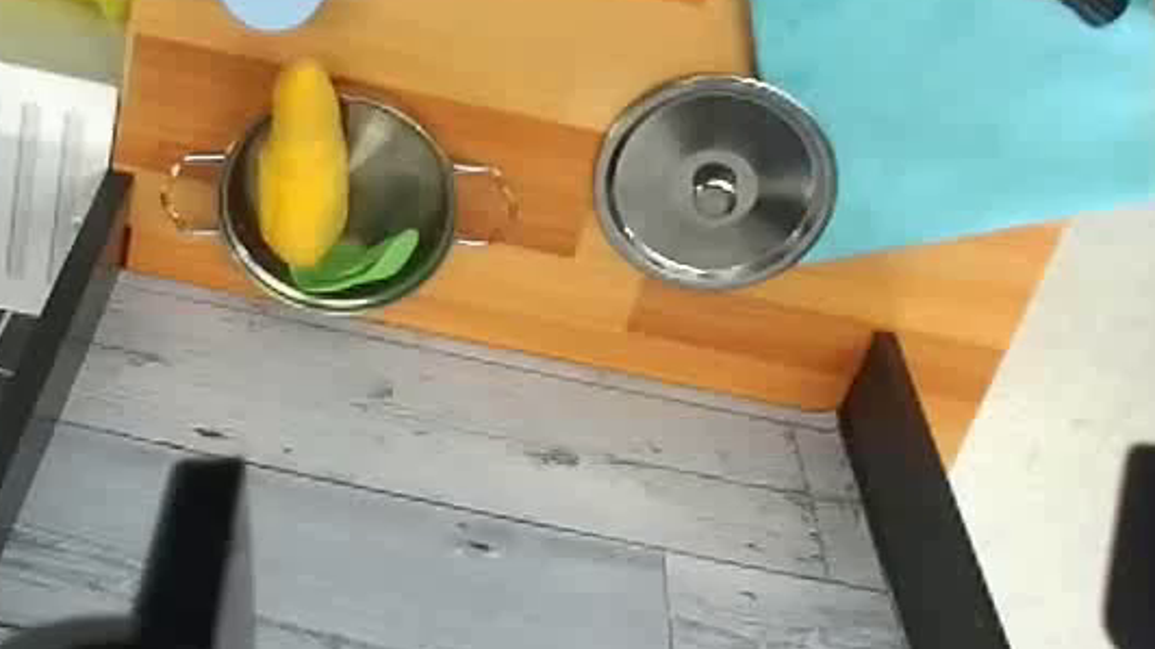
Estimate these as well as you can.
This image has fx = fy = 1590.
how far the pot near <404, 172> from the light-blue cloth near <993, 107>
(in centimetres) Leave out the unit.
23.4
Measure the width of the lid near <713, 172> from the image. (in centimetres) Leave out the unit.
9.6
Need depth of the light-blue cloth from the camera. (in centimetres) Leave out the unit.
62.5
